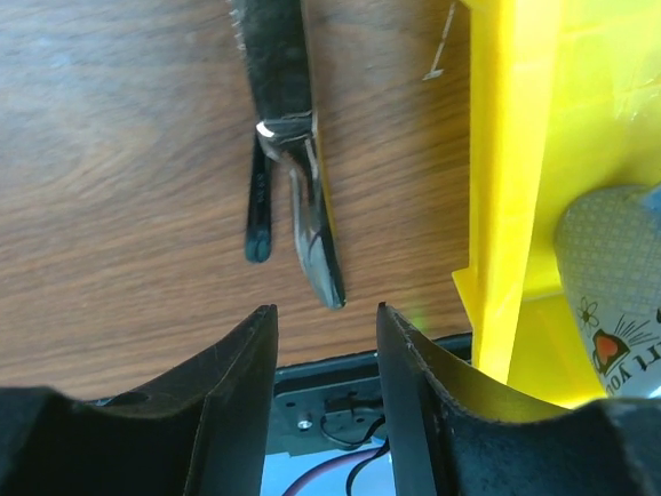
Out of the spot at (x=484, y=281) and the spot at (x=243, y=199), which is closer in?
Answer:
spot at (x=484, y=281)
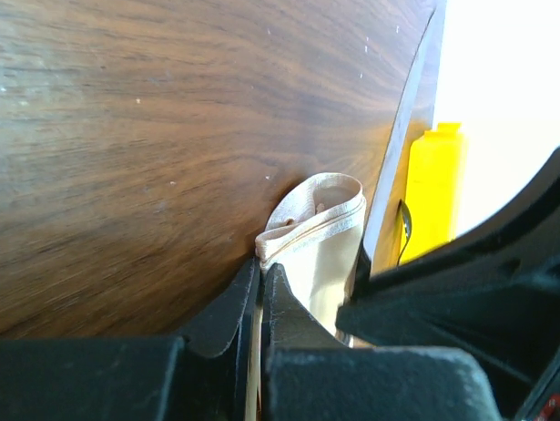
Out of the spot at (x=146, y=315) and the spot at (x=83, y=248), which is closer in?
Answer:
spot at (x=83, y=248)
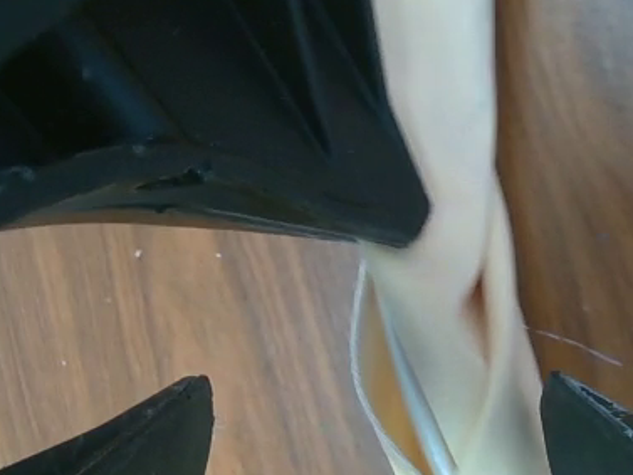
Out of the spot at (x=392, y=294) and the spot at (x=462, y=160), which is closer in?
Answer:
spot at (x=392, y=294)
